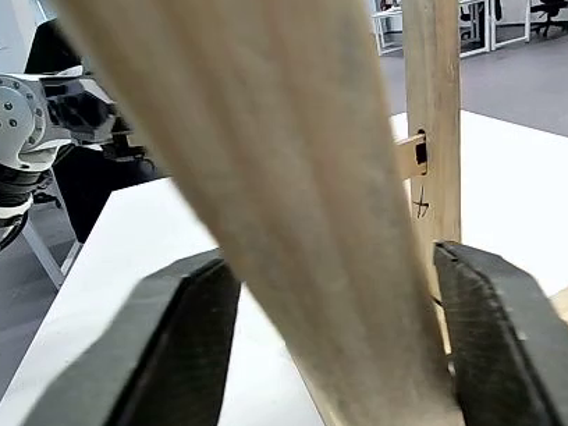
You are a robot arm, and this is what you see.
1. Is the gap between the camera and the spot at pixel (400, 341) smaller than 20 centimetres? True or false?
true
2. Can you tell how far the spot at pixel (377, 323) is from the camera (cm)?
I'd say 7.5 centimetres.
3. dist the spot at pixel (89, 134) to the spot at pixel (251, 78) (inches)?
That's roughly 12.1 inches.
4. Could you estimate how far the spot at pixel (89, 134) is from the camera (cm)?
33.2 centimetres or so.
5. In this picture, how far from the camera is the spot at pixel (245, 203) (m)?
Somewhere near 0.065 metres.
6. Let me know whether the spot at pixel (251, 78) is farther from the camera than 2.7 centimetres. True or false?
true
